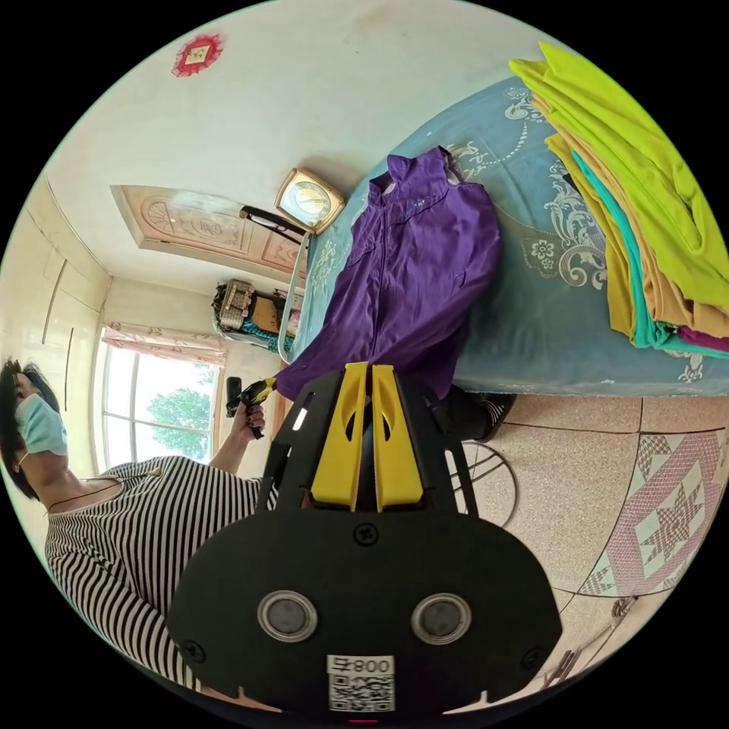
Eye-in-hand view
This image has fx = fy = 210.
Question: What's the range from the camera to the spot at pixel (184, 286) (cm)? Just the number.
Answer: 219.4

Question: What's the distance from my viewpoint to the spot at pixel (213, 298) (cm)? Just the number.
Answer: 254.4

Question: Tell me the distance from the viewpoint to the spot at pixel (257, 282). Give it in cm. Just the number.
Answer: 222.2

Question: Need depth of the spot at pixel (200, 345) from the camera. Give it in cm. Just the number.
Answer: 244.8

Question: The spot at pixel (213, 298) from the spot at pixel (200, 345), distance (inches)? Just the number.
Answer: 28.6

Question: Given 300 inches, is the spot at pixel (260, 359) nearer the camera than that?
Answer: Yep.

